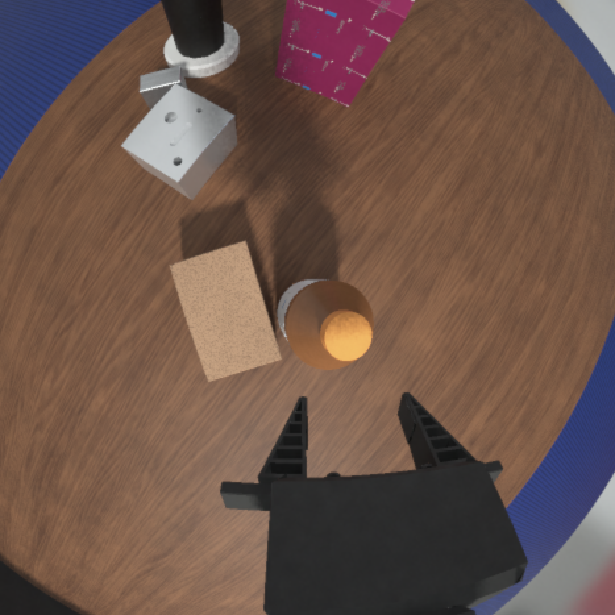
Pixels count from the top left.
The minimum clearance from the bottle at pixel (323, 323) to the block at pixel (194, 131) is 134 millimetres.
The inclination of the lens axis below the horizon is 79°.
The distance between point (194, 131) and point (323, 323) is 196 millimetres.
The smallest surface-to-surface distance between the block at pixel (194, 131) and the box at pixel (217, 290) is 64 millimetres.
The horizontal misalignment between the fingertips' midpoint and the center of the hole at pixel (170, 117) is 247 millimetres.
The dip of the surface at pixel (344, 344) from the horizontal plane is 0°.
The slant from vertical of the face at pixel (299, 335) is 37°.
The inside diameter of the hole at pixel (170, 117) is 12 millimetres.
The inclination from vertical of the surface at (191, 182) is 0°.
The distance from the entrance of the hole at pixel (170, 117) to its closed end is 10 millimetres.
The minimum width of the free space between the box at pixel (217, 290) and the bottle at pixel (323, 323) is 8 millimetres.
